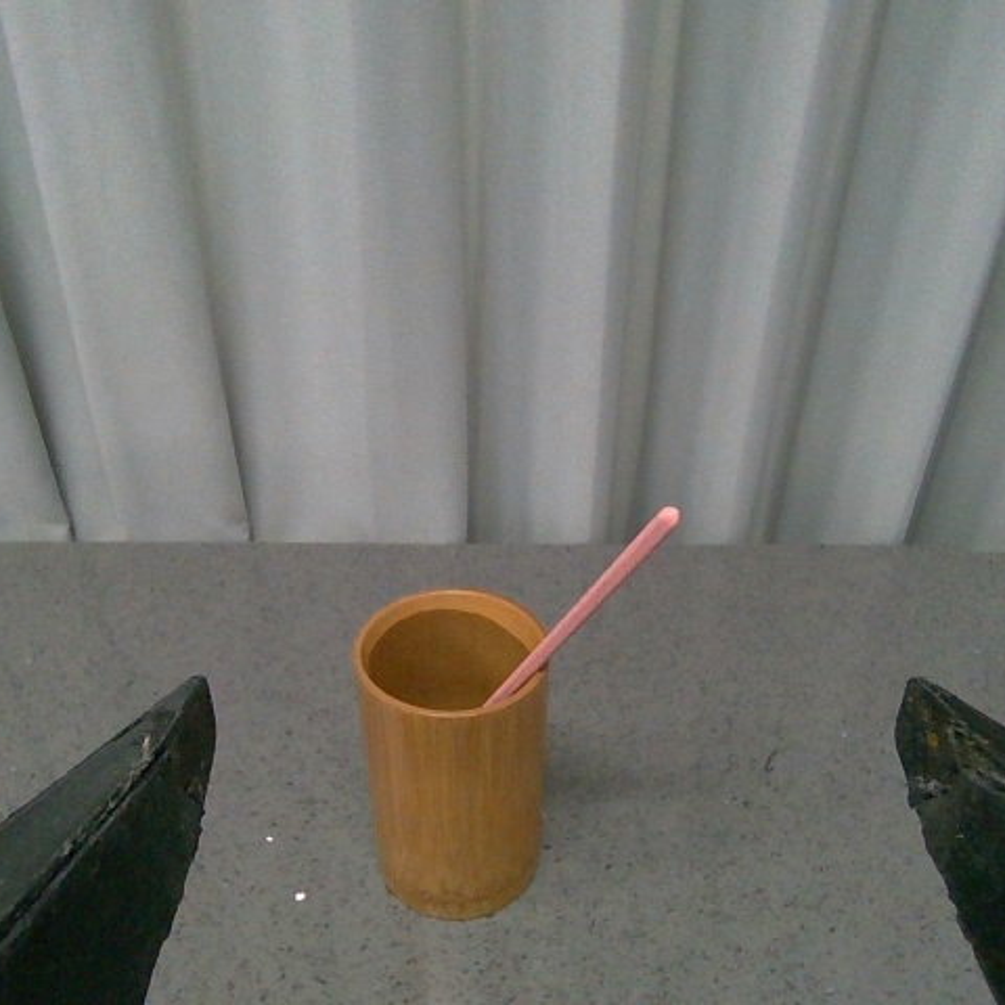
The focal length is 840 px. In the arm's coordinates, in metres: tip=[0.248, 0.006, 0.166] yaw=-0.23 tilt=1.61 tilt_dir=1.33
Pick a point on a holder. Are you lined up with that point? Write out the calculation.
Holder: at (455, 807)
Spot straight below the gripper: below the picture
Gap right in the picture ≈ -0.020 m
Gap up in the picture ≈ 0.167 m
Picture right, in the arm's axes = (cos(yaw), sin(yaw)) = (cos(-0.23), sin(-0.23)) = (0.974, -0.228)
Picture up, in the arm's axes = (-sin(yaw), cos(yaw)) = (0.228, 0.974)
Move = gap right × picture right + gap up × picture up = -0.020 × (0.974, -0.228) + 0.167 × (0.228, 0.974) = (0.019, 0.167) m
Goal = tip + move = (0.248, 0.006) + (0.019, 0.167) = (0.267, 0.173) m
Length of the move = √(0.019² + 0.167²) = 0.168 m
Lined up (within 0.02 m)? 0.168 ≥ 0.02, so no
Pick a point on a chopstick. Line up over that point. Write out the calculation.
Chopstick: at (587, 608)
Spot straight below the gripper: below the picture
Gap right in the picture ≈ 0.032 m
Gap up in the picture ≈ 0.174 m
Picture right, in the arm's axes = (cos(yaw), sin(yaw)) = (cos(-0.23), sin(-0.23)) = (0.974, -0.228)
Picture up, in the arm's axes = (-sin(yaw), cos(yaw)) = (0.228, 0.974)
Move = gap right × picture right + gap up × picture up = 0.032 × (0.974, -0.228) + 0.174 × (0.228, 0.974) = (0.071, 0.162) m
Goal = tip + move = (0.248, 0.006) + (0.071, 0.162) = (0.319, 0.168) m
Length of the move = √(0.071² + 0.162²) = 0.177 m
Lined up already (within 0.02 m)? 0.177 ≥ 0.02, so no
